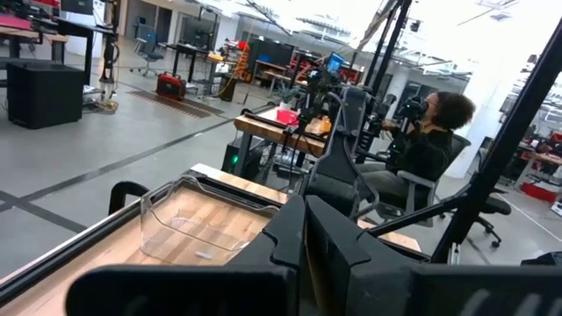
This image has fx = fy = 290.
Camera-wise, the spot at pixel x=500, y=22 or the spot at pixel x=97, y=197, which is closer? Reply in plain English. For the spot at pixel x=500, y=22 versus the spot at pixel x=97, y=197, closer to the camera is the spot at pixel x=97, y=197.
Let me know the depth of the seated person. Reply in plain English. The range from the camera to the seated person is 1.81m.
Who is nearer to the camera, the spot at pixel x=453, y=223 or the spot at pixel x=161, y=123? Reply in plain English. Weighing the spot at pixel x=453, y=223 against the spot at pixel x=161, y=123 for camera distance, the nearer is the spot at pixel x=453, y=223.
